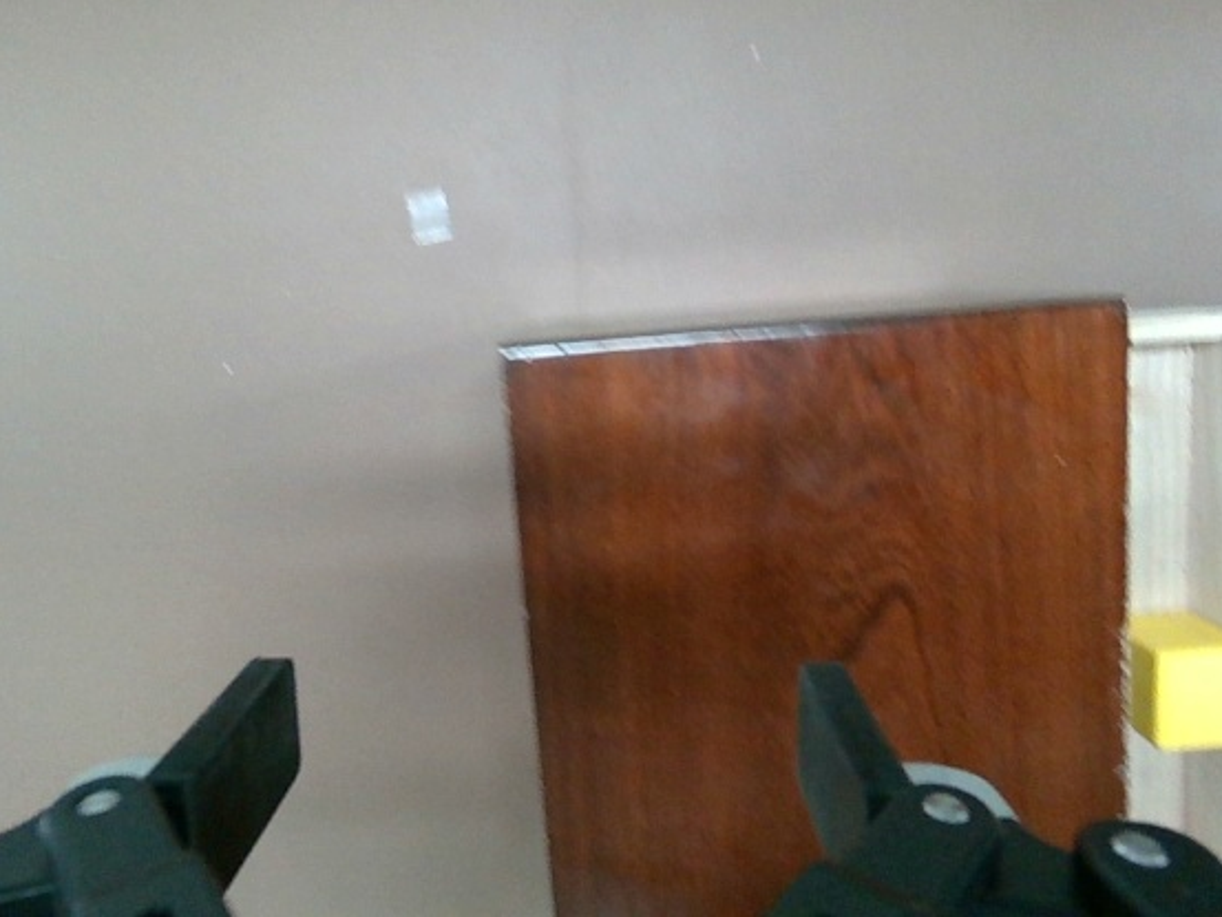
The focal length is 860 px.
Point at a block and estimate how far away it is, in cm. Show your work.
Pixel: (1196, 701)
Edges: (1195, 615), (1195, 747)
Apparent span = 747 - 615 = 132 px
True span ~ 6.4 cm
Distance from the camera = focal length * true span / apparent span = 860 * 6.4 / 132 = 41.7 cm
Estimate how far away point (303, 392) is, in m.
0.566
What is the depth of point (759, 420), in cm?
35.2
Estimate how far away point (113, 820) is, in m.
0.105
